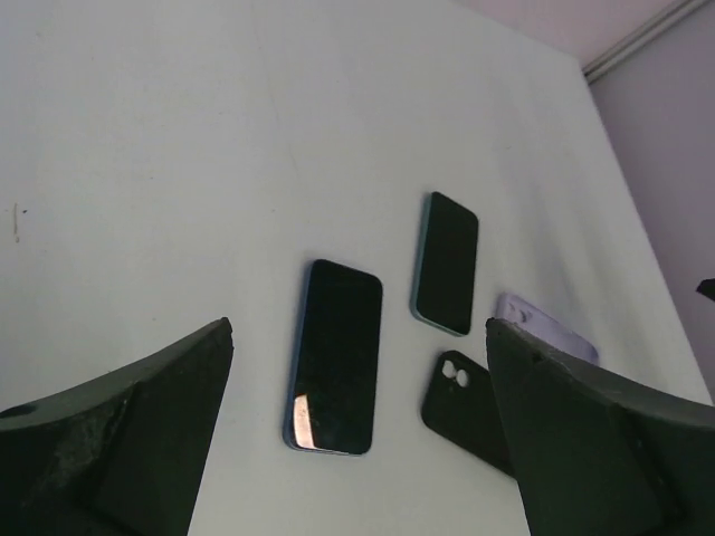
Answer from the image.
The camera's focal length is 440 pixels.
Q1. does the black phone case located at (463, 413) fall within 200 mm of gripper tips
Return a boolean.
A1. False

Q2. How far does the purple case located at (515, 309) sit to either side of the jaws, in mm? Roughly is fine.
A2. 171 to the right

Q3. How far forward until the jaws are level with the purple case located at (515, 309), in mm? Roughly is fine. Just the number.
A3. 189

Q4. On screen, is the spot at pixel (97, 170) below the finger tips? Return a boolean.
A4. False

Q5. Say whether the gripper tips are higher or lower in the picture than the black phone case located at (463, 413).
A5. Higher

